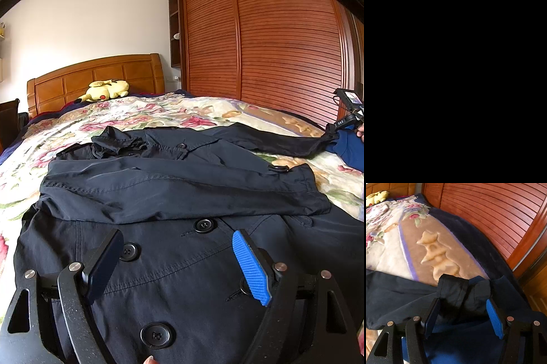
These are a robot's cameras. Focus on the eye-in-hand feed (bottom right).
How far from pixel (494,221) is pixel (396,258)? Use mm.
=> 361 mm
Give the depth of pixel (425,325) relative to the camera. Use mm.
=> 66 mm
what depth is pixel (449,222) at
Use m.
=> 0.278 m
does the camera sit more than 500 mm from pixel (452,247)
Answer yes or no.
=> no
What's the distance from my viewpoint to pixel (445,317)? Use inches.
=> 4.5 in
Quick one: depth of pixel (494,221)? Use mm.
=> 310 mm
